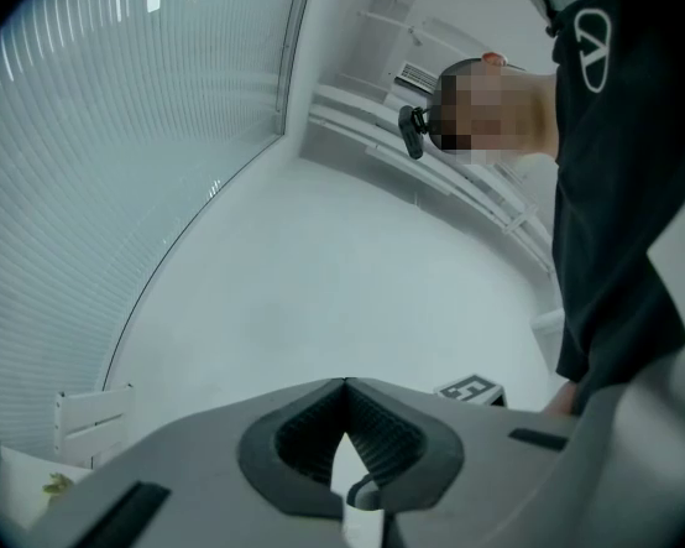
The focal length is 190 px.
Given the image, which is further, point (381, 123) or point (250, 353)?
point (381, 123)

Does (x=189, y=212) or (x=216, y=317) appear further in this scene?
(x=216, y=317)

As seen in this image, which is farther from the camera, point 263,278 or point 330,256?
point 330,256

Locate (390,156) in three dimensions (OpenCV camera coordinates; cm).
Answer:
(41.7, -103.4, 147.2)

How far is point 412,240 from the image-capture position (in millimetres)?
1406

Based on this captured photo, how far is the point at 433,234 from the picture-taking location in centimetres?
153.8

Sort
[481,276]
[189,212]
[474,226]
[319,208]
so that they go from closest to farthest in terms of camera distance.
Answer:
[189,212] → [319,208] → [481,276] → [474,226]

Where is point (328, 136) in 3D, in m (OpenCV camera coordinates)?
(-0.150, -1.507, 1.792)

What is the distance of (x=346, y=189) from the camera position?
1.477 m

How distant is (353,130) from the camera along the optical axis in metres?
1.352

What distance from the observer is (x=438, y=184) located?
159.5cm

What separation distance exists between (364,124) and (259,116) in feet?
2.877

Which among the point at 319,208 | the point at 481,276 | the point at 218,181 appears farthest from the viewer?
the point at 481,276

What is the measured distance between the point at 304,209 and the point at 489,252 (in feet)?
6.356

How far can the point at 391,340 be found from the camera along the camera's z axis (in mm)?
967

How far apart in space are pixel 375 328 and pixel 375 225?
76.1cm

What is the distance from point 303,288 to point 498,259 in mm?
2154

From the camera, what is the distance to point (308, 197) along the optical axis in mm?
1305

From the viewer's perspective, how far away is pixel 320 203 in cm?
131.1

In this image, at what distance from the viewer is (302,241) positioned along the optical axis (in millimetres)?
1104

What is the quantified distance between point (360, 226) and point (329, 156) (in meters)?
0.931

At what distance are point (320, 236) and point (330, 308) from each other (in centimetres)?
47.0

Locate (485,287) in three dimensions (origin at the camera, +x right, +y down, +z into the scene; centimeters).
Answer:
(129.0, 11.0, 144.6)
